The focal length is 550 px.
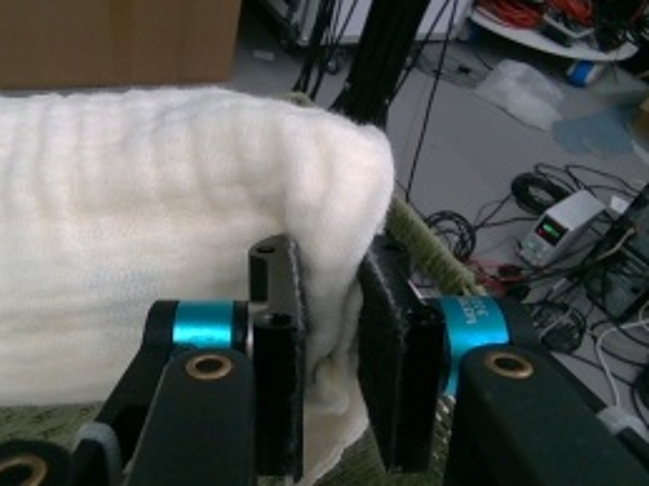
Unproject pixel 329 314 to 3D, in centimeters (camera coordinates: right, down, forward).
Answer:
(0.1, 1.4, 11.0)

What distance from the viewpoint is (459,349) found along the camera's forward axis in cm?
7.9

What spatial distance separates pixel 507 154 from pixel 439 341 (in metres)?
1.985

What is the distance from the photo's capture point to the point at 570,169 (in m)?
1.970

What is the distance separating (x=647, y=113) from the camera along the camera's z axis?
7.398 feet

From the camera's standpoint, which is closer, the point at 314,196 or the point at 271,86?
the point at 314,196

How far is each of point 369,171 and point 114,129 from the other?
7.4cm

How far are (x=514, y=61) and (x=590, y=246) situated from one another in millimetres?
1104

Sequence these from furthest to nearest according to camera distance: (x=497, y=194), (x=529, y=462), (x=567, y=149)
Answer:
(x=567, y=149), (x=497, y=194), (x=529, y=462)

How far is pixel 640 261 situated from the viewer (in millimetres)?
1362

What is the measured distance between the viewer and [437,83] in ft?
7.159

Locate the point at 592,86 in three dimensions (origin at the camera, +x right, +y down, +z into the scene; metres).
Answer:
(1.151, -0.677, 2.506)

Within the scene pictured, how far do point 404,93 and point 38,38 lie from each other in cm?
124.4

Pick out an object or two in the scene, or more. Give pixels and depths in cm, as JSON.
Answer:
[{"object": "cloth", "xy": [13, 236], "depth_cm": 12.1}]

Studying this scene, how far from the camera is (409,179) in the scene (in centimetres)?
170.1

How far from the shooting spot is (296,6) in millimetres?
1883

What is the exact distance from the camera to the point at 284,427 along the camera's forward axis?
80mm

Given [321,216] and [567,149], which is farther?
[567,149]
